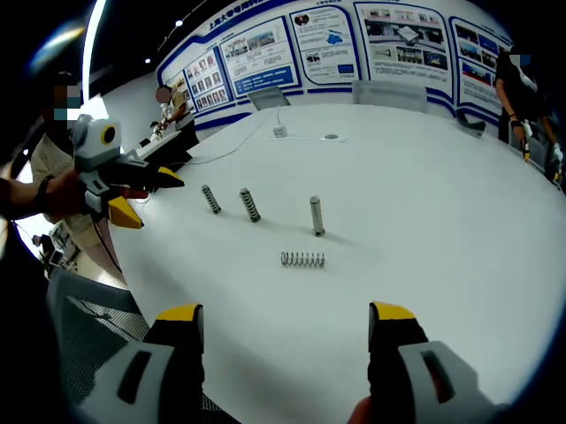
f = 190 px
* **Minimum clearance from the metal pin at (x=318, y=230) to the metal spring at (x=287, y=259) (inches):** 1.1
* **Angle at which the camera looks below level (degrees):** 40
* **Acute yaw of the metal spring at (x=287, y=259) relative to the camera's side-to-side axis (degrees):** 13
